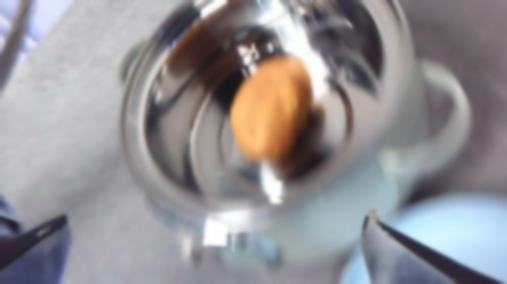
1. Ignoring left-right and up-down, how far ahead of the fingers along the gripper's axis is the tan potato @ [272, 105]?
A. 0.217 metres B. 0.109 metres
A
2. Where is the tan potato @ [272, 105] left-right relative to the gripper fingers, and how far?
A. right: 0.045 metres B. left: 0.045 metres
A
